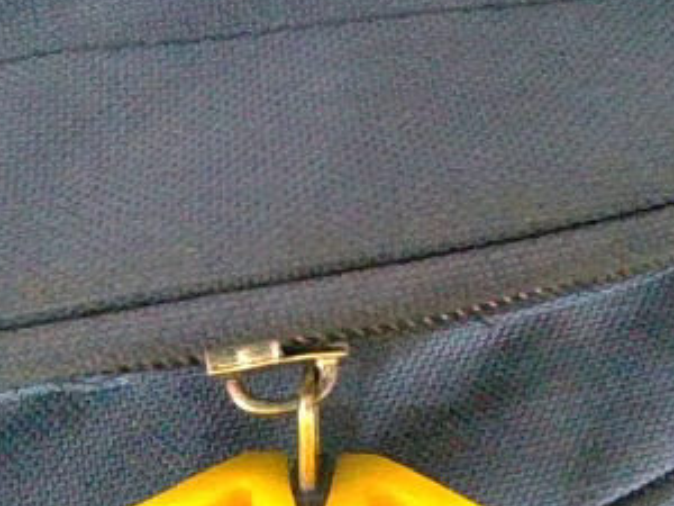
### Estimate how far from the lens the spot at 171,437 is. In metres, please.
Roughly 0.101 m from the viewpoint.

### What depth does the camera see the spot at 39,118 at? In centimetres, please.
The spot at 39,118 sits about 8.7 cm away.

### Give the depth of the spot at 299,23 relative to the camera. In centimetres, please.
Close to 9.1 cm.

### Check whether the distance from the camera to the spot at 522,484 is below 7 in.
Yes

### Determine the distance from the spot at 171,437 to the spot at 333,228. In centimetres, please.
Close to 3.9 cm.

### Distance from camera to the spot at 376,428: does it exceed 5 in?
No

